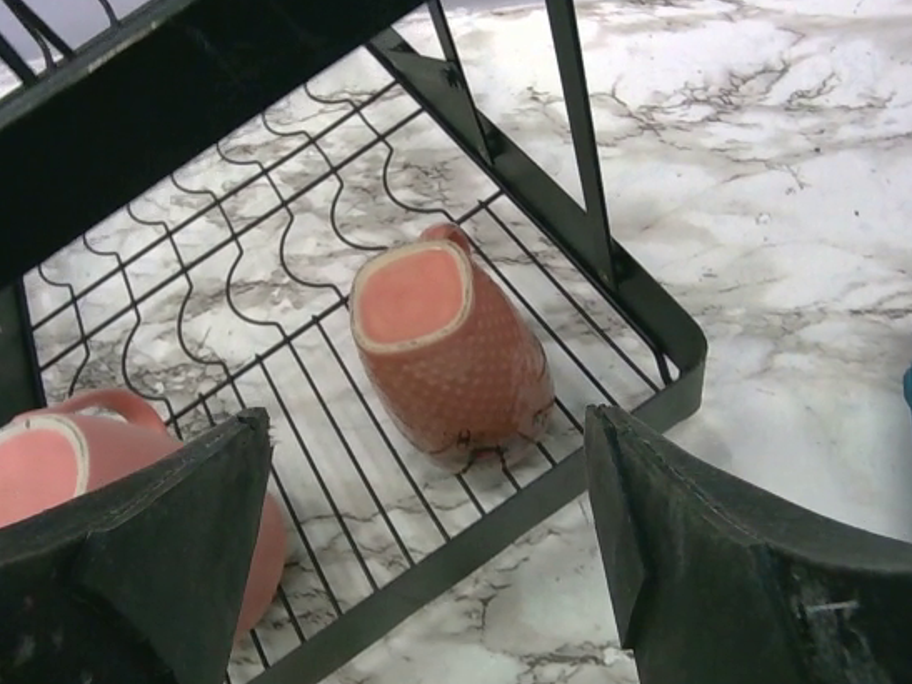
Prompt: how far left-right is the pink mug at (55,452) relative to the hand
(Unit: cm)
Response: About 12.2 cm to the left.

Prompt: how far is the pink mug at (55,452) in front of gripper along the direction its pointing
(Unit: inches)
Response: Looks like 1.0 in.

